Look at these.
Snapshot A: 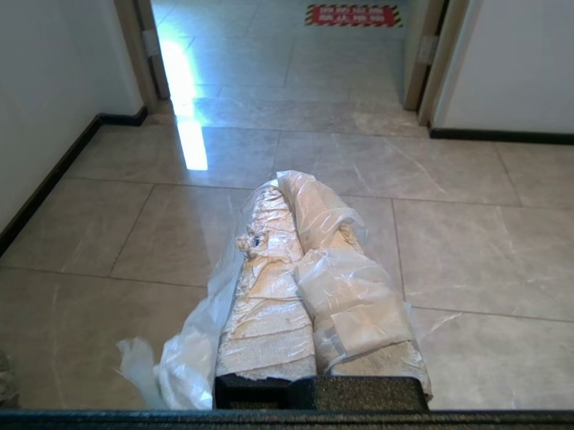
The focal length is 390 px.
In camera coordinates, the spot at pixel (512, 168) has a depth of 4.7 feet.
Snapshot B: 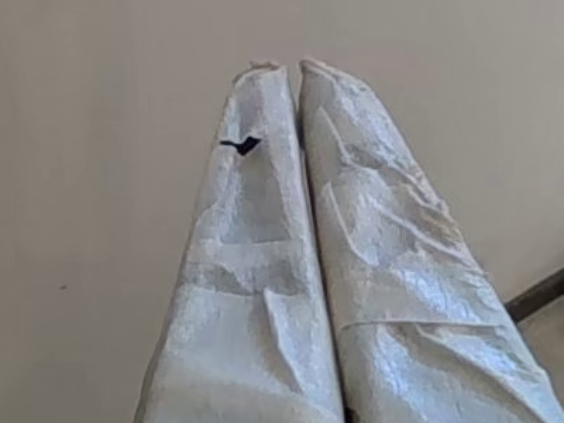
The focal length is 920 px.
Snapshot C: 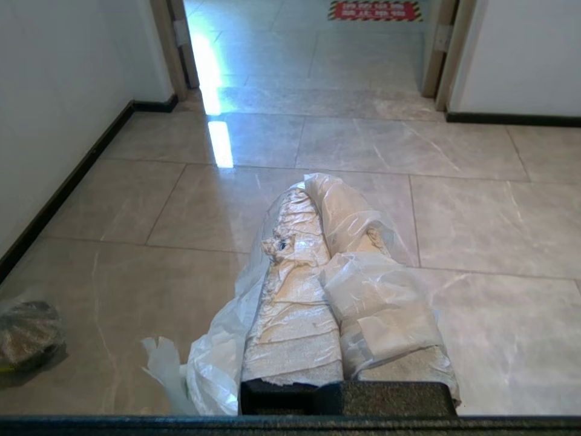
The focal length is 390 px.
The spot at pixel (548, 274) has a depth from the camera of 3.5 feet.
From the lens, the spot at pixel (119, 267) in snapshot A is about 3.6 feet away.
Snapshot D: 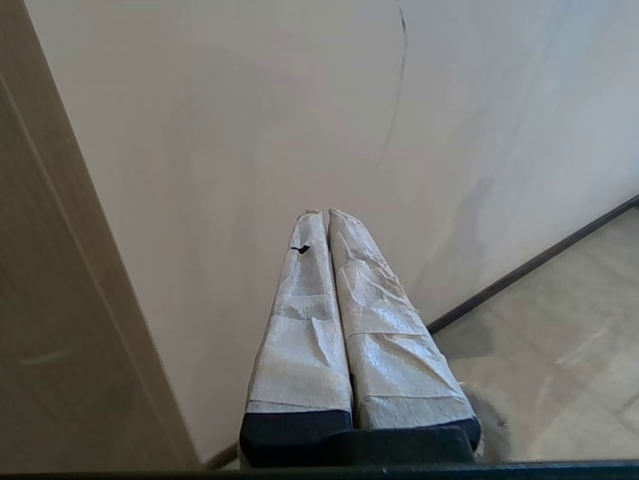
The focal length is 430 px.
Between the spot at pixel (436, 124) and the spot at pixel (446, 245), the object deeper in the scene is the spot at pixel (446, 245).
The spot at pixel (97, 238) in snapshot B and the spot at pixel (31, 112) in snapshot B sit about 0.4 feet from each other.
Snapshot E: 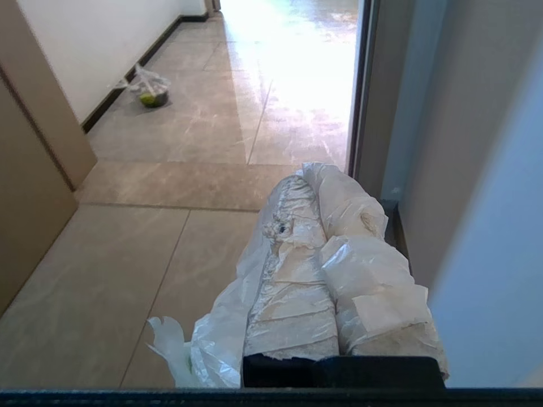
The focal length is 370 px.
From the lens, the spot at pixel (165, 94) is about 5.9 feet away.
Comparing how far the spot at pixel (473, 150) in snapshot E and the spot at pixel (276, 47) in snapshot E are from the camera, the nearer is the spot at pixel (473, 150) in snapshot E.
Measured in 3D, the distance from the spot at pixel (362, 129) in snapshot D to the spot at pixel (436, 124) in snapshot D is 0.5 feet.
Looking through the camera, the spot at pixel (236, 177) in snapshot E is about 4.5 feet away.
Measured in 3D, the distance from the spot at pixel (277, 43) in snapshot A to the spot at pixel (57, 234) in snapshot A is 5.4 feet.
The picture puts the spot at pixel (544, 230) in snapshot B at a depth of 3.3 feet.
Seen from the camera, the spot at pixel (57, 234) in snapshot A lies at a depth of 3.9 feet.
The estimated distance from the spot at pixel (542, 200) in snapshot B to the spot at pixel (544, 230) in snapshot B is 0.2 feet.
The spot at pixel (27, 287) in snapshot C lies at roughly 3.6 feet from the camera.
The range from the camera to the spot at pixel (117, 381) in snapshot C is 3.0 feet.
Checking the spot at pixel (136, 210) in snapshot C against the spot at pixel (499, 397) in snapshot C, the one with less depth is the spot at pixel (499, 397) in snapshot C.
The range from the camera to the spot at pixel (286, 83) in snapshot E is 6.2 feet.
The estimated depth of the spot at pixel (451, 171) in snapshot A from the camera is 4.6 feet.
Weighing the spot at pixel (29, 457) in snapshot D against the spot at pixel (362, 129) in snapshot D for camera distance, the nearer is the spot at pixel (29, 457) in snapshot D.
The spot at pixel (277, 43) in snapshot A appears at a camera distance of 7.4 feet.
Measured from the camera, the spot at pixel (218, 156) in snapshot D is 1.4 feet away.
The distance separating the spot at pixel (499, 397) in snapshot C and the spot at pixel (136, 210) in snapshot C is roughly 3.8 feet.
